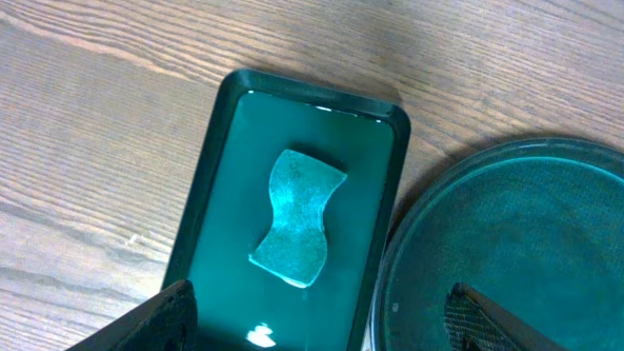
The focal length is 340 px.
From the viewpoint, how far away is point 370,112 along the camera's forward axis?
351 millimetres

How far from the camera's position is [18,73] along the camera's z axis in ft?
1.269

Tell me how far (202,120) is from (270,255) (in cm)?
16.4

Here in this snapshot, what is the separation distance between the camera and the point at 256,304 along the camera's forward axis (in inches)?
13.48

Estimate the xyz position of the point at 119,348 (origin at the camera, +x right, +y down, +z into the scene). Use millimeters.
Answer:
(-35, 32, 63)

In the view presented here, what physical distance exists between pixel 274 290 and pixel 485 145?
0.267m

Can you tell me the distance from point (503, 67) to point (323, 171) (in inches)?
9.18

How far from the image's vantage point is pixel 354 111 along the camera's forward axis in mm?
358

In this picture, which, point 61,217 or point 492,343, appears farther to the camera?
point 61,217

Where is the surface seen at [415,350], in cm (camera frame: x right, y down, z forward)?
(10.1, 17.2, 32.9)

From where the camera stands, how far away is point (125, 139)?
1.218 feet

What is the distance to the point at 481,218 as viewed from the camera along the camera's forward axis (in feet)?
1.129

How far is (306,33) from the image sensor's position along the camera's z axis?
15.06 inches

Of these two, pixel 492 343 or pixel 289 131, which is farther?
pixel 289 131

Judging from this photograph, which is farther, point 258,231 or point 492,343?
point 258,231

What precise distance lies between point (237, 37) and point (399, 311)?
13.32 inches

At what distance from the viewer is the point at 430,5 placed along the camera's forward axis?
0.381m

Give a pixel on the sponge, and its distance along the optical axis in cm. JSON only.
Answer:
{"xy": [296, 218], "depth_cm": 32.3}
